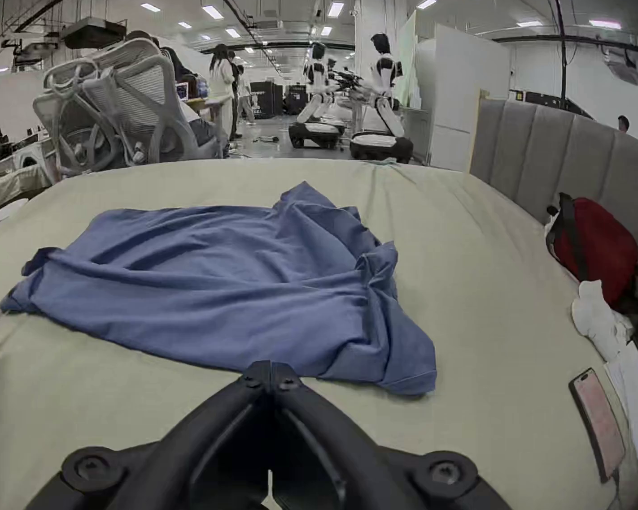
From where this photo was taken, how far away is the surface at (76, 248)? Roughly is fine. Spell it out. three hundred thirty-four millimetres
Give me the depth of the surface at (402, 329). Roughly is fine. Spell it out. two hundred thirty-five millimetres
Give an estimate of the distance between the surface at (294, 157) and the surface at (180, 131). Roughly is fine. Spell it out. two thousand one hundred sixteen millimetres
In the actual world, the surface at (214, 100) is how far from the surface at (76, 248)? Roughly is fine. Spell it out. one thousand sixty-two millimetres
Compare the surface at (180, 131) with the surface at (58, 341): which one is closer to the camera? the surface at (58, 341)
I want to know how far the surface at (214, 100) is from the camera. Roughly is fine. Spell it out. one thousand fifty-seven millimetres
